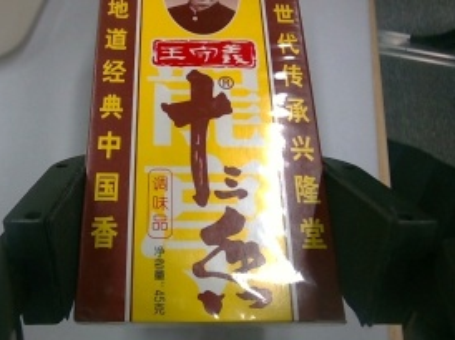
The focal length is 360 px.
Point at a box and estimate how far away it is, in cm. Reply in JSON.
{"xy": [208, 247], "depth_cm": 7.4}
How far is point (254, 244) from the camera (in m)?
0.075
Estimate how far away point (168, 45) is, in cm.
9.0
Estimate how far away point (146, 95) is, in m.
0.085
